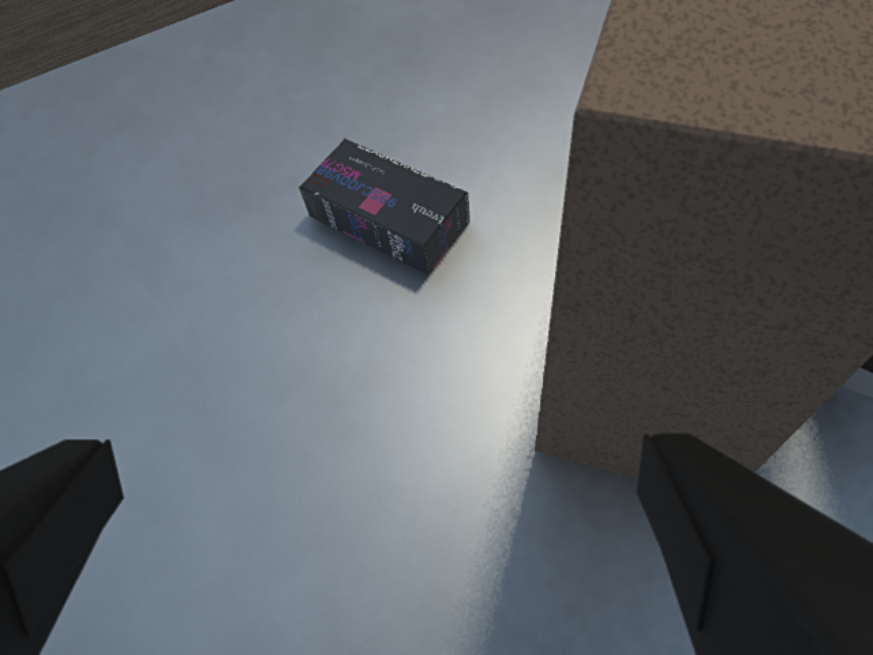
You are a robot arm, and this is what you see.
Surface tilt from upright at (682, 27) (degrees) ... 90°
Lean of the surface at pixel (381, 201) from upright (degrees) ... 90°
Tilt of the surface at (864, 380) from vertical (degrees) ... 0°
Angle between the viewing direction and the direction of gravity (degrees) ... 31°
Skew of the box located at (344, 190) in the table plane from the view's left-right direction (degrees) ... 33°
